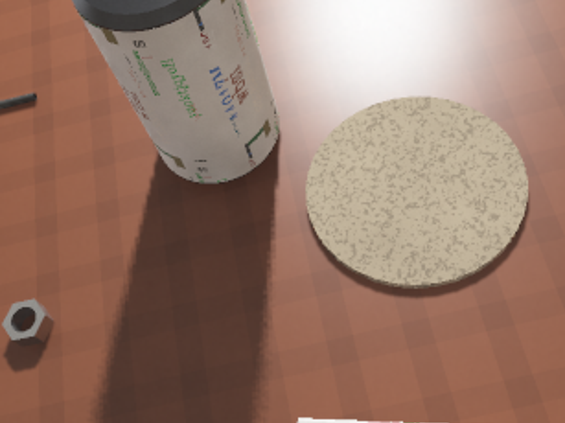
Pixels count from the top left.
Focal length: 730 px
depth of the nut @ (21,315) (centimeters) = 35
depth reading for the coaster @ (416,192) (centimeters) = 35
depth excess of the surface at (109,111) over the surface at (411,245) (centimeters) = 7
